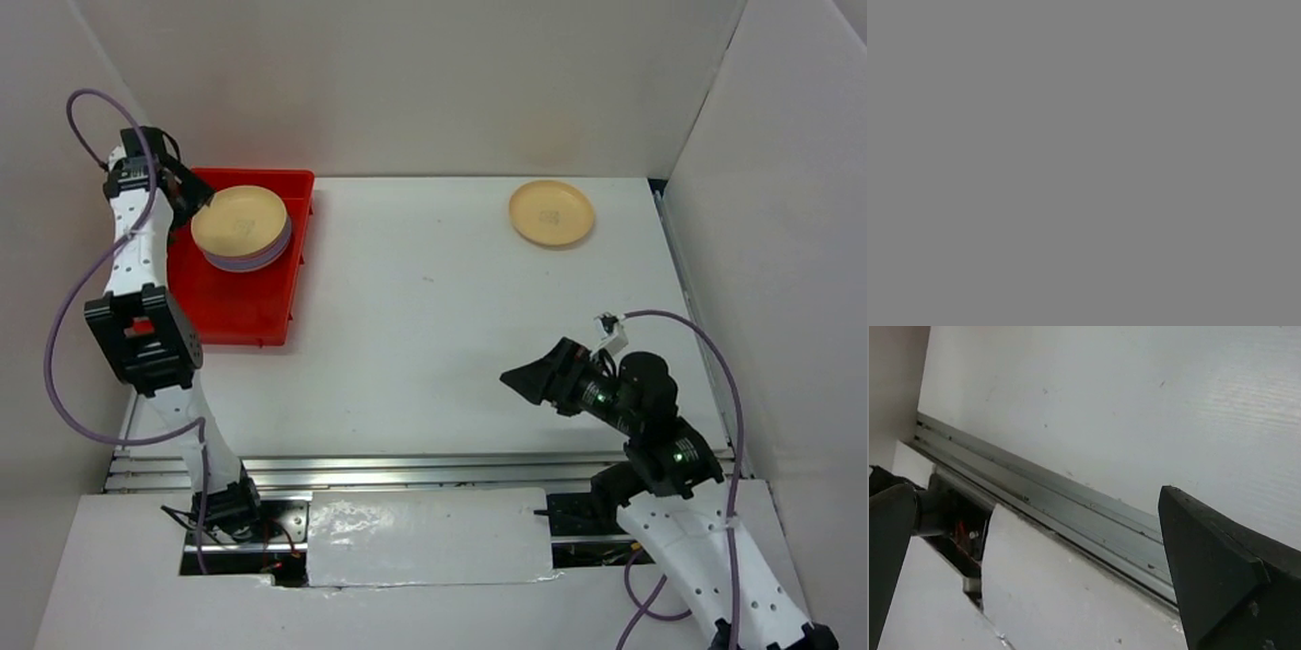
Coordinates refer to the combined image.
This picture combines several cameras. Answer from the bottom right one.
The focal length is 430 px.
**how far to the metal rail at (1053, 502) from the fingertips
Answer in centimeters. No need to be exact. Say it as you would aloud.**
thirty-two centimetres

